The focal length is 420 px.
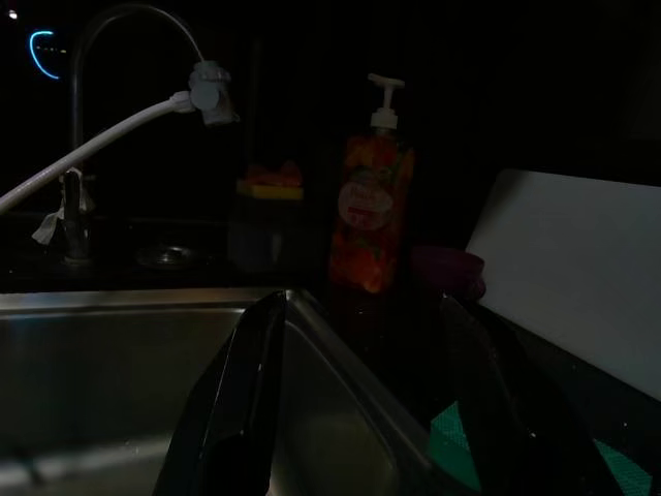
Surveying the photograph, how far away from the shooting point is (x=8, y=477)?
438 mm

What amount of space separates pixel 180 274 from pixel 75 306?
0.119 m

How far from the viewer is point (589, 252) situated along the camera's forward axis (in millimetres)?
483

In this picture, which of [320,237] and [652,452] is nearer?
[652,452]

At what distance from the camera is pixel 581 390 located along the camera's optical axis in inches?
15.86

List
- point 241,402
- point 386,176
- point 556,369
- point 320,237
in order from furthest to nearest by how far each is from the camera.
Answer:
1. point 320,237
2. point 386,176
3. point 556,369
4. point 241,402

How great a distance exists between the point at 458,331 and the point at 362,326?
0.374 meters

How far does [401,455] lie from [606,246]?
1.136ft

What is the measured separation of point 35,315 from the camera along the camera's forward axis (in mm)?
435

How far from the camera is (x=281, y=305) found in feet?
0.334

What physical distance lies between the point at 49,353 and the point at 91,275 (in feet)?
0.304

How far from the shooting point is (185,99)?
38.9cm

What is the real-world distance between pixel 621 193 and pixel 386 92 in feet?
0.972

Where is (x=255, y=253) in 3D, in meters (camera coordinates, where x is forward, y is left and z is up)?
(0.569, 0.104, -0.020)

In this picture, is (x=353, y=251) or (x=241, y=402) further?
(x=353, y=251)

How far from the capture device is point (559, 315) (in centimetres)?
49.6

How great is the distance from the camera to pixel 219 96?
1.299 ft

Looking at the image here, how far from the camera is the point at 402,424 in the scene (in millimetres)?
319

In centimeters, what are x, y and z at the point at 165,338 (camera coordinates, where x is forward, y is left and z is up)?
(49.2, 19.8, -11.9)

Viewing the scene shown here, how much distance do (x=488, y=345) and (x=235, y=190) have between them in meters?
0.539

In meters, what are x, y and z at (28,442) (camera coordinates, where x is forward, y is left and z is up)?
(0.452, 0.334, -0.225)

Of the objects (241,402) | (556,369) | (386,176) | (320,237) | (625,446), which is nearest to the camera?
(241,402)

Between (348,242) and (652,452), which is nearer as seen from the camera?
(652,452)
